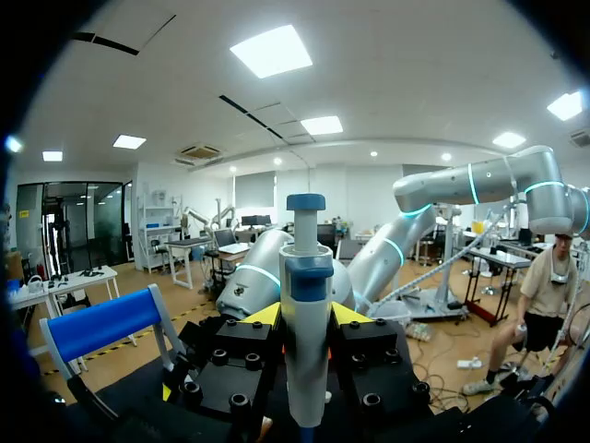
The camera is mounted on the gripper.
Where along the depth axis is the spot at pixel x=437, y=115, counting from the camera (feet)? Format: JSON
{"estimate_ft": 7}

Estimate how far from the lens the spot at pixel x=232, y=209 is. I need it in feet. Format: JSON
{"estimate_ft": 11}

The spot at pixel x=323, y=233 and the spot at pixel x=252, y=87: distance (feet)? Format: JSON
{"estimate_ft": 8}

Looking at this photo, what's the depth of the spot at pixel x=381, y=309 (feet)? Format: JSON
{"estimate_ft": 6}

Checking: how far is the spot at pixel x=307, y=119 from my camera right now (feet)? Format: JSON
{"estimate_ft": 9}

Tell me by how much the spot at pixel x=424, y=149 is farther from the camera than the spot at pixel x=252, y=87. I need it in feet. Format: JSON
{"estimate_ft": 5}

